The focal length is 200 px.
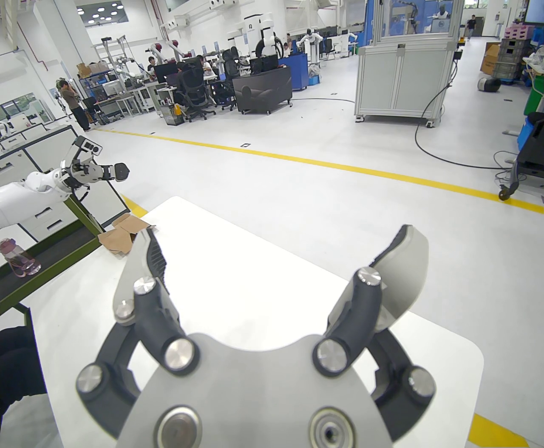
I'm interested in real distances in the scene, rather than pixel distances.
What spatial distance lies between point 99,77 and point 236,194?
4.40 meters

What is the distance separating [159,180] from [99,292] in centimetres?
189.7

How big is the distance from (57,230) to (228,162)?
166.3 cm

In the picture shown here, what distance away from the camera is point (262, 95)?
3.40 m

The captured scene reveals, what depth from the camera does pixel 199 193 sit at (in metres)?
1.93

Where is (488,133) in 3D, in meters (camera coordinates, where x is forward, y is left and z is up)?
(2.176, -2.588, 0.893)

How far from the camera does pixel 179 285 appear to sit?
1.707ft

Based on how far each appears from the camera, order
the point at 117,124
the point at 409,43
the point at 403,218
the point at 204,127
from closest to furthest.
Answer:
the point at 403,218 < the point at 409,43 < the point at 204,127 < the point at 117,124

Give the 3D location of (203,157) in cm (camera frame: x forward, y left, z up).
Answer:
(256.2, 84.0, 67.0)

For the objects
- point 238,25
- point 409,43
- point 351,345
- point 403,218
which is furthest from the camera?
point 238,25

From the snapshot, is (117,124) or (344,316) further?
(117,124)

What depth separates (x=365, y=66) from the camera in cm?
248.4

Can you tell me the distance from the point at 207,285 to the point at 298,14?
7.33 meters

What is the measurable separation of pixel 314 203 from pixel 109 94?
472.7 centimetres

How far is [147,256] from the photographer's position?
0.10m

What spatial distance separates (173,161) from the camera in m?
2.52

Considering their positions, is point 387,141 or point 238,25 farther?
point 238,25

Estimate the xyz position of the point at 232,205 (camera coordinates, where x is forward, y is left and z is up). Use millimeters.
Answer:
(1745, 317, 39)

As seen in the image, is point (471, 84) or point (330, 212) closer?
point (330, 212)

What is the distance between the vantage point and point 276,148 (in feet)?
8.30

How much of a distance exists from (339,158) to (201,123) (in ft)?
8.95

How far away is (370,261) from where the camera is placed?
117.9 cm

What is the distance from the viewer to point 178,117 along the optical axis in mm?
3503
